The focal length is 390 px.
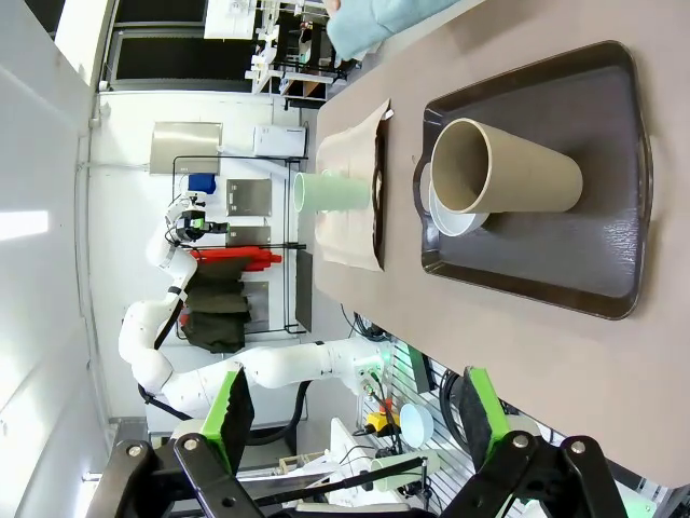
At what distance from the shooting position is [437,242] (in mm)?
640

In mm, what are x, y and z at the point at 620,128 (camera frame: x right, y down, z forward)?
(279, -144, 319)

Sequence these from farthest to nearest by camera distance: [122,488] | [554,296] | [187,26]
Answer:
[187,26]
[554,296]
[122,488]

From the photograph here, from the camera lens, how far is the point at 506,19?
442 millimetres

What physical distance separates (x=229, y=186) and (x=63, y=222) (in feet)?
6.10

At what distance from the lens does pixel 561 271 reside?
412 mm

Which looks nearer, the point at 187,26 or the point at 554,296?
the point at 554,296

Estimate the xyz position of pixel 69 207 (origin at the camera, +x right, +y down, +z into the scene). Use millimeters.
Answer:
(-2792, -601, 3165)

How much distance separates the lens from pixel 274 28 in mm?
2668

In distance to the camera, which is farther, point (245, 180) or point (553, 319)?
point (245, 180)

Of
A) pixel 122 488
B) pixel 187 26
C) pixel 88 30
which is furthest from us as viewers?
pixel 187 26

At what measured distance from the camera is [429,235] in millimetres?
650

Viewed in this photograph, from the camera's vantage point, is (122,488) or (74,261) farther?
(74,261)

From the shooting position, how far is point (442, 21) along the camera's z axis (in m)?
1.85

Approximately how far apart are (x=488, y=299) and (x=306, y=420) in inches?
175.60

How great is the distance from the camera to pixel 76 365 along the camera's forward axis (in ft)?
10.41

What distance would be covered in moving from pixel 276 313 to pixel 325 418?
1.37 m

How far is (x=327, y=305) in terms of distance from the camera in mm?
3706

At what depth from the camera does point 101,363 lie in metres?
3.81

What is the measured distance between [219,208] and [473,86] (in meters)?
4.02

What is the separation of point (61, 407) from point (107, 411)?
120.0 cm

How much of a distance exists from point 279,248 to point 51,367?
2.79 metres

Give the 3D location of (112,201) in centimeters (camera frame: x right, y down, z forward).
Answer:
(-258.4, -72.7, 368.1)
